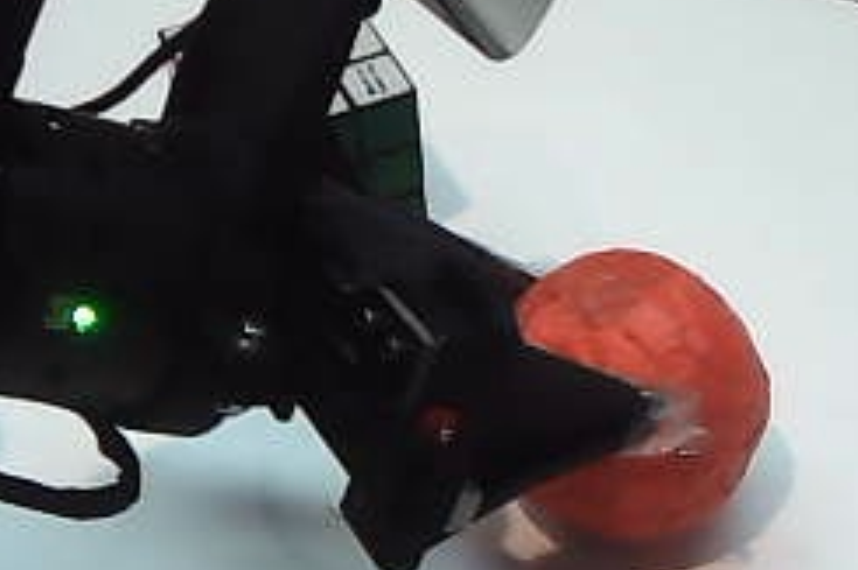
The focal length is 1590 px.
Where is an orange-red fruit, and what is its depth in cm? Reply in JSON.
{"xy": [635, 316], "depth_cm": 37.4}
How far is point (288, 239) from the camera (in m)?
0.30
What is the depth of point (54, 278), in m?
0.28
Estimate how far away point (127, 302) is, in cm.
28.9
